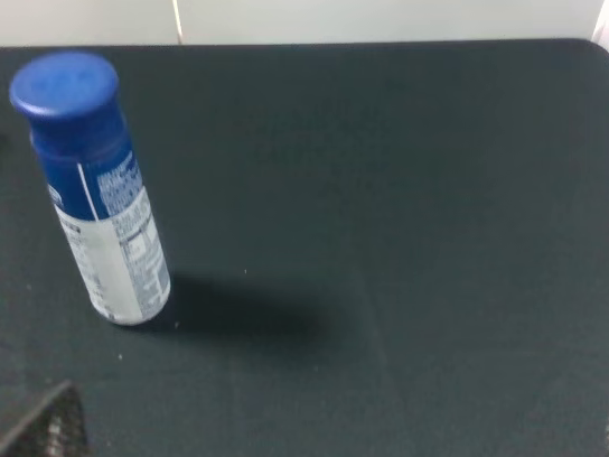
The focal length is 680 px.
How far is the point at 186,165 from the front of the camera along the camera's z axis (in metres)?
0.56

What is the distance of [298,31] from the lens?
66.5cm

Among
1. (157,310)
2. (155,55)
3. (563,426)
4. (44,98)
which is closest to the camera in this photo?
(44,98)

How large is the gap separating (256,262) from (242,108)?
0.576 ft

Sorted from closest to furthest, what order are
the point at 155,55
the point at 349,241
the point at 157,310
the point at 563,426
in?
the point at 563,426, the point at 157,310, the point at 349,241, the point at 155,55

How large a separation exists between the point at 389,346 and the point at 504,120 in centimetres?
26.1

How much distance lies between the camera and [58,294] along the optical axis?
0.47 m

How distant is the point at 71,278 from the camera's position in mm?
482

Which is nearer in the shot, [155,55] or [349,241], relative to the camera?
[349,241]

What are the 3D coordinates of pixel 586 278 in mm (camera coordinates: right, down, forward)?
(202, 36, 489)

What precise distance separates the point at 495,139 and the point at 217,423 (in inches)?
13.29

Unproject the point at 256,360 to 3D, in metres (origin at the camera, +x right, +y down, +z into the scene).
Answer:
(-0.031, 0.085, 0.442)

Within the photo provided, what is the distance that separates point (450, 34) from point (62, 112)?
1.508 feet

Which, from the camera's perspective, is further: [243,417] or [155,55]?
[155,55]

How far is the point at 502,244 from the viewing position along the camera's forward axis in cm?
50.8

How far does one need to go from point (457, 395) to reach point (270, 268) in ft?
0.51

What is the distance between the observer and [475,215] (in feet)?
1.73

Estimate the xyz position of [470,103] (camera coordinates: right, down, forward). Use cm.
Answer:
(15.0, -11.3, 61.7)

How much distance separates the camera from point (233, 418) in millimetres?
417

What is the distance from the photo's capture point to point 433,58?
66.1 centimetres

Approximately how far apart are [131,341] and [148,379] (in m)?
0.03

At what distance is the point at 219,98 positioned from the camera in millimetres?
616

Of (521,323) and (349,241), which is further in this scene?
(349,241)
